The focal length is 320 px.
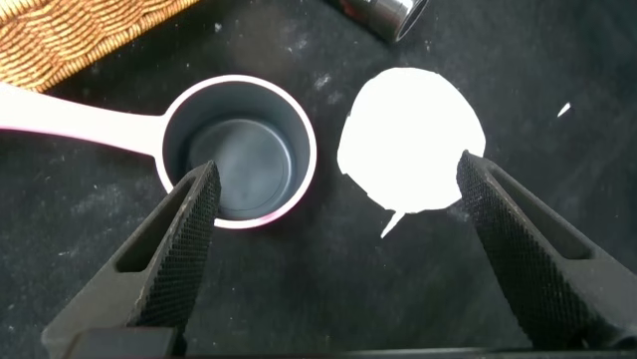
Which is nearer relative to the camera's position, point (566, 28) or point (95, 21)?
point (95, 21)

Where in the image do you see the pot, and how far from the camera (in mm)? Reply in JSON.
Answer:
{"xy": [239, 150], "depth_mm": 230}

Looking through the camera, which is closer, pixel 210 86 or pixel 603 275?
pixel 603 275

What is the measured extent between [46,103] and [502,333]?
1.066 ft

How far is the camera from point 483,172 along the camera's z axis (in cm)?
10.5

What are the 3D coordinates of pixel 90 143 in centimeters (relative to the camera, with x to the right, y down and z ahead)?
(-14.8, -2.3, 21.2)

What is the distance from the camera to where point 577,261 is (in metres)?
0.07

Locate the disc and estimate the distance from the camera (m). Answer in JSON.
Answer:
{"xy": [410, 135], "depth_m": 0.225}

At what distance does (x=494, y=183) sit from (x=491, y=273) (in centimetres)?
18.9

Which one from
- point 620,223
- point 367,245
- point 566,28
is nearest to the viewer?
point 367,245

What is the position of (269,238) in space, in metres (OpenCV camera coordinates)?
(-0.030, 0.042, 0.222)

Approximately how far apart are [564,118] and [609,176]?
68mm

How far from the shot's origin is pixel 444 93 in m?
0.24

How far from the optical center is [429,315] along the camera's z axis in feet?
0.77

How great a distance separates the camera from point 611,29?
33.4cm

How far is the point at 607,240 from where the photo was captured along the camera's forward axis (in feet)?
0.93

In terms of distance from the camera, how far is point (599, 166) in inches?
11.69

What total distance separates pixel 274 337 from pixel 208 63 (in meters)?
0.20

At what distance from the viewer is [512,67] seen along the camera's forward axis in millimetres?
298
